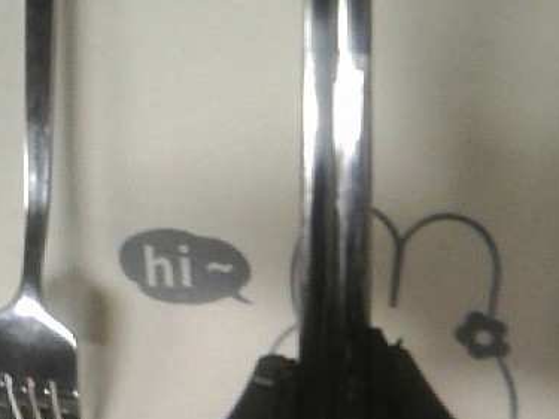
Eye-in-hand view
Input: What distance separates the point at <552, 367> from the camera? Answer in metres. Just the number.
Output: 0.17
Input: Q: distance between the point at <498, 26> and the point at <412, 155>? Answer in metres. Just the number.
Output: 0.03
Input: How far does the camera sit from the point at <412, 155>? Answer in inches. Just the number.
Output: 6
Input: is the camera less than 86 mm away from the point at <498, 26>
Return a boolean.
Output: False
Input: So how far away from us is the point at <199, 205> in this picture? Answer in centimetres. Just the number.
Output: 18
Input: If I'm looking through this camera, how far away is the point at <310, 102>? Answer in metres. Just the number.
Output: 0.11
